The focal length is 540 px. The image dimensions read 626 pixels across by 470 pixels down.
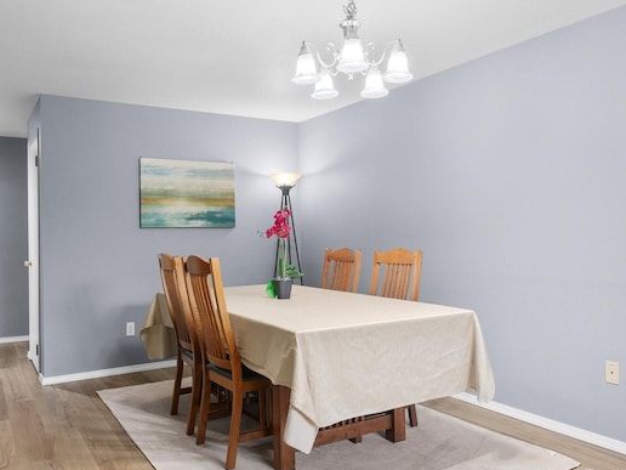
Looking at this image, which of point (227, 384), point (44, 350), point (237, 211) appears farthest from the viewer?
point (237, 211)

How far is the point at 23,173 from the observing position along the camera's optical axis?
5925mm

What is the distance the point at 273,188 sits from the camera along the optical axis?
5.38 metres

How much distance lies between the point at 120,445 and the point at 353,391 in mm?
1460

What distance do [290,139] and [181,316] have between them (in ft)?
9.15

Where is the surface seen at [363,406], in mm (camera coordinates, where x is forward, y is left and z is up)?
(2320, -214, -733)

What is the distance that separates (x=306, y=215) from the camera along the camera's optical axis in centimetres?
542

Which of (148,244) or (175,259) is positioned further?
(148,244)

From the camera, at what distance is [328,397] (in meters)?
2.23

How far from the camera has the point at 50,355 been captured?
422 cm

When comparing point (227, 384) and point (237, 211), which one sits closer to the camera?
point (227, 384)

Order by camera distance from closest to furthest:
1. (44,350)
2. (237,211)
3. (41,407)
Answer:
(41,407), (44,350), (237,211)

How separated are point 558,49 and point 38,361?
4541mm

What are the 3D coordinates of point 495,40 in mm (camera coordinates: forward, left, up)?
(3316, -1092, 1163)

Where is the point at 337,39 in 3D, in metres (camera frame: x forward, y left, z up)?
(3.20, -0.14, 1.15)

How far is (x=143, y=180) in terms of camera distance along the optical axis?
4.63 meters

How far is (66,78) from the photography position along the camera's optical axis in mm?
3809

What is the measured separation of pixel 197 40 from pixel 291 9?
71 centimetres

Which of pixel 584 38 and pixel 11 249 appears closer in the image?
pixel 584 38

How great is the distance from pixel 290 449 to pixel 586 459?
58.6 inches

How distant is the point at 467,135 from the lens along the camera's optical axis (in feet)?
12.2

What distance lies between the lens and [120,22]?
2866 mm

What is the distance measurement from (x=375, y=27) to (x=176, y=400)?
254 cm
